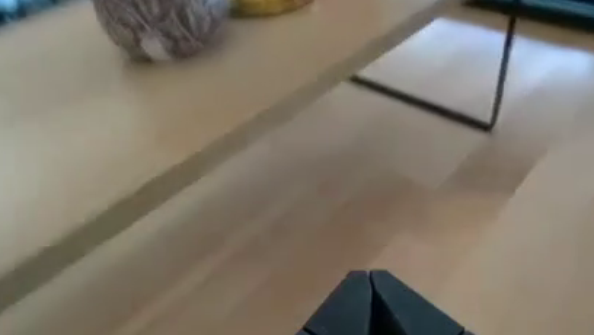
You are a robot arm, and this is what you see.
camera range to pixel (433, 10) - 26.7 cm
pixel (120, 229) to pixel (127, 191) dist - 1.4 cm
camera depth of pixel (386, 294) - 8.5 cm
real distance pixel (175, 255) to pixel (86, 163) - 17.0 cm
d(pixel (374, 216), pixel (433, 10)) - 14.8 cm
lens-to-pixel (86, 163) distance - 18.4 cm
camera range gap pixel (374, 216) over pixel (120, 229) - 18.2 cm
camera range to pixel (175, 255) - 34.0 cm
